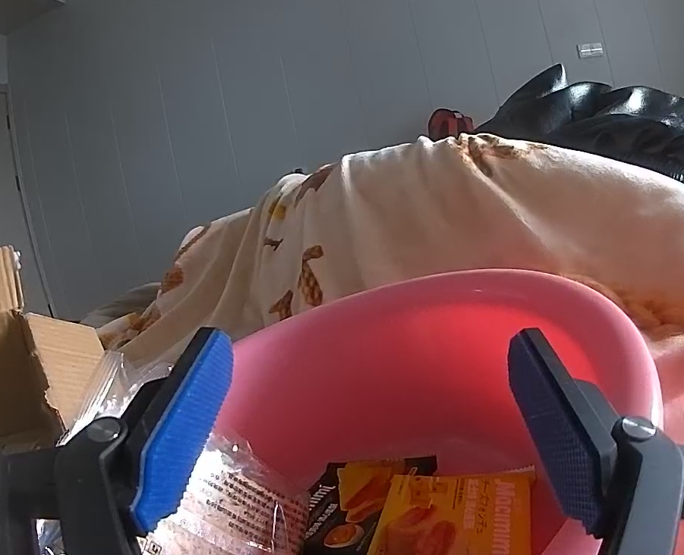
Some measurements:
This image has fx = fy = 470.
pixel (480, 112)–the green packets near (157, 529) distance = not in the image
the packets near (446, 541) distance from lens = 21 cm
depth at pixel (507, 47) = 236 cm
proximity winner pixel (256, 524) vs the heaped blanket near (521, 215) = pixel (256, 524)
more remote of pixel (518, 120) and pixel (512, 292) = pixel (518, 120)
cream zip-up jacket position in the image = not in view
